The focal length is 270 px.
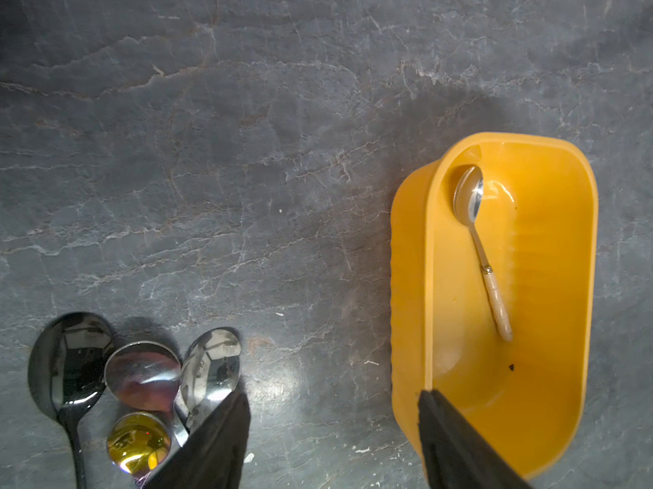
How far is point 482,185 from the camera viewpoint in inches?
9.07

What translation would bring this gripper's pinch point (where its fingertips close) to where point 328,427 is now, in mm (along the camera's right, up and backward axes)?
(0, -91, -131)

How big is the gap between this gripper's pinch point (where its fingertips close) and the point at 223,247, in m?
0.13

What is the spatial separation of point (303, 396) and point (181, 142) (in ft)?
0.63

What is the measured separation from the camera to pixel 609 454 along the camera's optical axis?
0.36 m

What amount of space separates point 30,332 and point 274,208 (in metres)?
0.16

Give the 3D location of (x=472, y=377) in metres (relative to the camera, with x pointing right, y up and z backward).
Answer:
(0.144, -0.123, -0.266)

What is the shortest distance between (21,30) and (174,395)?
0.702ft

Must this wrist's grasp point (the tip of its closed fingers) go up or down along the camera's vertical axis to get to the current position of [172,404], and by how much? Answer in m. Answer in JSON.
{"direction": "down", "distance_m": 0.050}

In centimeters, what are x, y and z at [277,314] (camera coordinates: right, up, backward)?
(-3.7, -4.9, -20.5)

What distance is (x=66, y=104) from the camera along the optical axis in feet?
0.52

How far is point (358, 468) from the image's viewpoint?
9.34 inches

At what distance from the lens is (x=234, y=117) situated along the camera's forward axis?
0.19 meters

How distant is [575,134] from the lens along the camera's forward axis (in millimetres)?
294

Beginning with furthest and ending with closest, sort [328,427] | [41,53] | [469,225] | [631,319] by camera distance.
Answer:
[631,319]
[469,225]
[328,427]
[41,53]

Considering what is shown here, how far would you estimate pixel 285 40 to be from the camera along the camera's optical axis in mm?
193

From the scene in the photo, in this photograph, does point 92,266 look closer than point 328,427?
Yes

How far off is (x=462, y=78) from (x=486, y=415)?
29.2cm

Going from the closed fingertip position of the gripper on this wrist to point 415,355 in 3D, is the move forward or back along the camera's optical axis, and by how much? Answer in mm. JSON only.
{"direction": "forward", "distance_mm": 90}

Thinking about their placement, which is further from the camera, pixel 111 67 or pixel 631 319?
pixel 631 319

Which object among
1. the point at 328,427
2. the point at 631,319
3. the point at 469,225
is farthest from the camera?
the point at 631,319

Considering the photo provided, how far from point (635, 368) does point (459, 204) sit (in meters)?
0.40

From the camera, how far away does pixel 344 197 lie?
21.5 centimetres

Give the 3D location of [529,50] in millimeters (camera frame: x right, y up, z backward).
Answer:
(199, 178, -264)

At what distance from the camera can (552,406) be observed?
0.24 meters

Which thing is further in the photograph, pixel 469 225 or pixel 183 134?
pixel 469 225
